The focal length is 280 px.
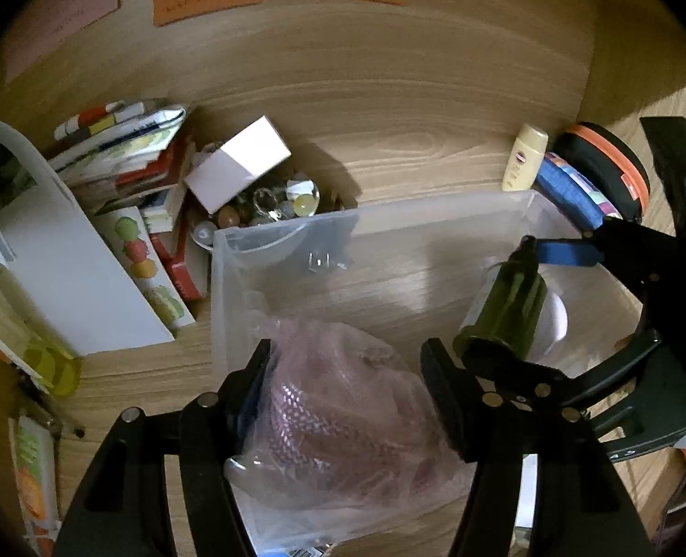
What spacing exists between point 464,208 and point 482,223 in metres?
0.035

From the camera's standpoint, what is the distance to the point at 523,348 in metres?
0.110

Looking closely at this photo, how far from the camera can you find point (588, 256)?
12.7 cm

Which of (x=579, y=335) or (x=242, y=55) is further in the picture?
(x=579, y=335)

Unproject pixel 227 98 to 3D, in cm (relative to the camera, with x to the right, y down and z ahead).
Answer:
(-9.6, -14.7, 18.5)

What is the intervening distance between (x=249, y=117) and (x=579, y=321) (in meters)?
0.352

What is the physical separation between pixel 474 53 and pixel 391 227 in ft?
0.709

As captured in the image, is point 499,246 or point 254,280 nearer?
point 254,280

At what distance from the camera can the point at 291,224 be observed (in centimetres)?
16.3

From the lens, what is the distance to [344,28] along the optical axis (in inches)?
6.44

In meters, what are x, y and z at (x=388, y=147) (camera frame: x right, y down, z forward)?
(0.046, -0.134, 0.266)

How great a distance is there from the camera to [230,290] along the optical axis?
144 millimetres

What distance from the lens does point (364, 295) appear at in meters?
0.219

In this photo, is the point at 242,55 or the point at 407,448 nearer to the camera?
the point at 407,448

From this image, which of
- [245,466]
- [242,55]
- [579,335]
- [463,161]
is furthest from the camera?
[463,161]

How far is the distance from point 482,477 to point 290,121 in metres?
0.263

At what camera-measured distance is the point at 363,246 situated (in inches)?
7.77

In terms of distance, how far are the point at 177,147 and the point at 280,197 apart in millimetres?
87

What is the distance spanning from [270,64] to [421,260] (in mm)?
208

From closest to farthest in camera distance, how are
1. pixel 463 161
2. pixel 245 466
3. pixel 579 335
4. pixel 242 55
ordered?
pixel 245 466 → pixel 242 55 → pixel 579 335 → pixel 463 161

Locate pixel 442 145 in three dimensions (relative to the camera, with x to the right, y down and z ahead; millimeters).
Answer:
(110, -148, 278)

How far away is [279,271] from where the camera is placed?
0.642ft

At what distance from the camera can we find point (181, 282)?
0.590ft
